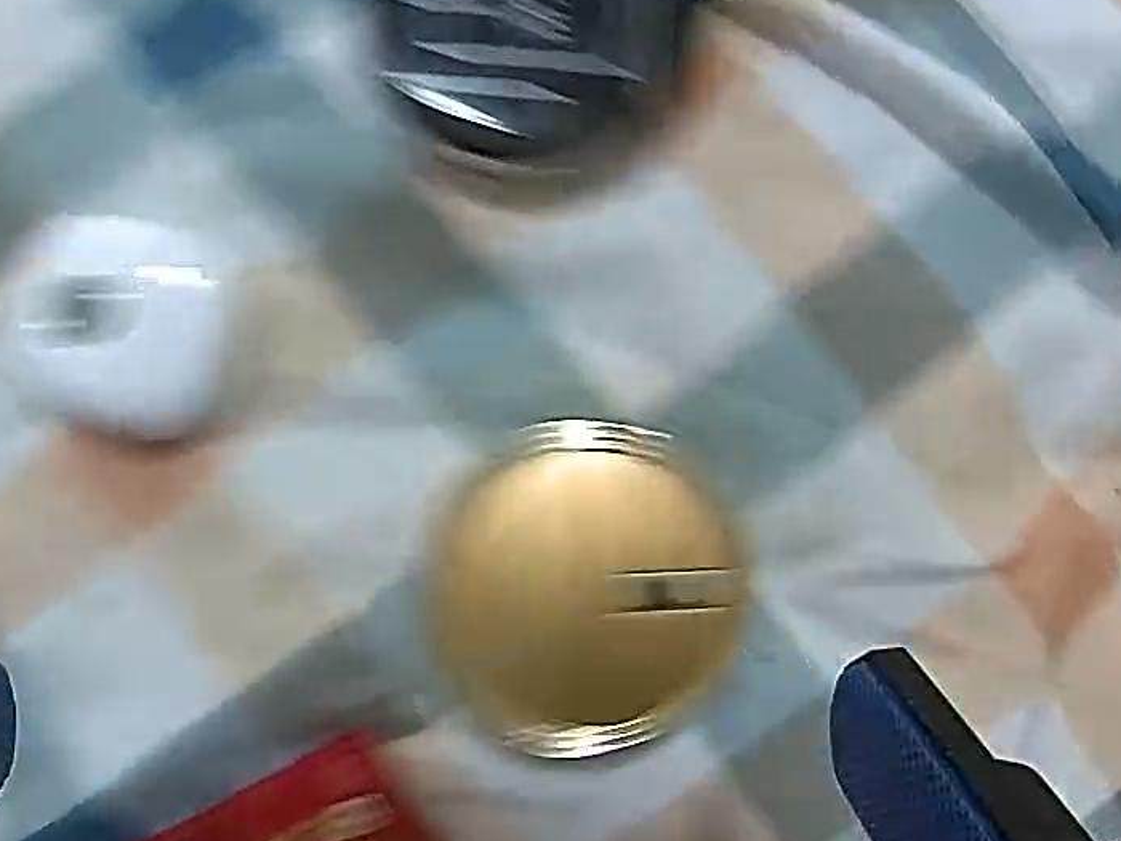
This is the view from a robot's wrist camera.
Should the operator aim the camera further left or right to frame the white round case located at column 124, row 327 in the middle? left
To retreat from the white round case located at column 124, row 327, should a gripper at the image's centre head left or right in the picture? right
